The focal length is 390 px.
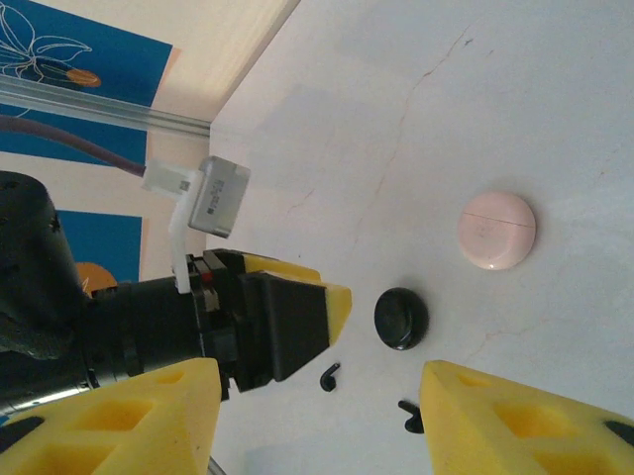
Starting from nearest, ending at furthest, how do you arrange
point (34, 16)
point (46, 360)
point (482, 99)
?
point (46, 360) → point (482, 99) → point (34, 16)

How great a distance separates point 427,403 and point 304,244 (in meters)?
0.39

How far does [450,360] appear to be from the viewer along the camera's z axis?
0.28 m

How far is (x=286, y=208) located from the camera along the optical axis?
0.53m

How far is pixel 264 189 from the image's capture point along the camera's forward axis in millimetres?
598

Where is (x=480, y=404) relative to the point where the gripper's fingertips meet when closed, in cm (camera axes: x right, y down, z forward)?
(2.8, -0.4, -2.6)

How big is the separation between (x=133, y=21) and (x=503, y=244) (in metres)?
0.66

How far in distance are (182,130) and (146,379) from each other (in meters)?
0.95

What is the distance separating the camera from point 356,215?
390 millimetres

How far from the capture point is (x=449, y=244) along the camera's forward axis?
28.8cm

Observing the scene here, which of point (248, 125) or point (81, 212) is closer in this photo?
point (248, 125)

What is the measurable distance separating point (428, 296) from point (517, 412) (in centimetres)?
23.7

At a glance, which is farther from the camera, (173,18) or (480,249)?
(173,18)

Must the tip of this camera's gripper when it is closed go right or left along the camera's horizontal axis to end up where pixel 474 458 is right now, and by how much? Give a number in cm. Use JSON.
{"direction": "right", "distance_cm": 2.5}

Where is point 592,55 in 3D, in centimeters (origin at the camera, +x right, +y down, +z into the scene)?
(15.4, -9.9, 21.2)

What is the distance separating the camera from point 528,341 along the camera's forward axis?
0.759 feet

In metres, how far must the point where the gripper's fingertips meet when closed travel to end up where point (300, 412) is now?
0.40

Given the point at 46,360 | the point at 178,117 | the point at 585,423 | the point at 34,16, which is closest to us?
the point at 585,423

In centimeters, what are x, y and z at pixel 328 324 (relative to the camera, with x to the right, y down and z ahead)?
(0.9, 5.2, 23.1)

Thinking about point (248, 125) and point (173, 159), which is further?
point (173, 159)

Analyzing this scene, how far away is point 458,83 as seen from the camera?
29.1 cm

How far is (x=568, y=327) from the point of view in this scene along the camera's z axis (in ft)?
0.70

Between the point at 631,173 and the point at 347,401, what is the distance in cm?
29.7

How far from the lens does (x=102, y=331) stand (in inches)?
7.84

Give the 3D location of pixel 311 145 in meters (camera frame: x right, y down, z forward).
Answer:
(-0.003, -0.111, 0.478)

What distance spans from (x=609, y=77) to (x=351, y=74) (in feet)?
0.84

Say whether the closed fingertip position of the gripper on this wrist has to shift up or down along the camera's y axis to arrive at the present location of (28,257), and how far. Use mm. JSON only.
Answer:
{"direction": "up", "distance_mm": 25}
